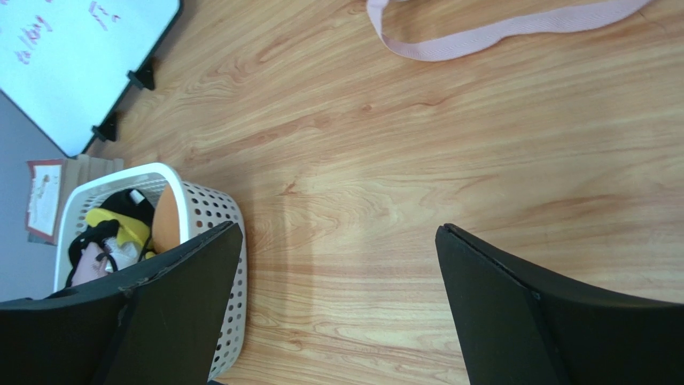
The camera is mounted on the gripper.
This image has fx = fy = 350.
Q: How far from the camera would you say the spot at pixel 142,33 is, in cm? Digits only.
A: 49.5
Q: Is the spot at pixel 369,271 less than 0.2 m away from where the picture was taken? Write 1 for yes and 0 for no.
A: 0
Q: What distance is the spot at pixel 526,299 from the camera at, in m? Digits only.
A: 0.078
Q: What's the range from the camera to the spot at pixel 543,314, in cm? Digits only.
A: 7.1
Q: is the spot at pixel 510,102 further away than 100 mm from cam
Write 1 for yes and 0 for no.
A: 1
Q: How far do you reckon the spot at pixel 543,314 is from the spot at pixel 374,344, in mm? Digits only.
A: 219
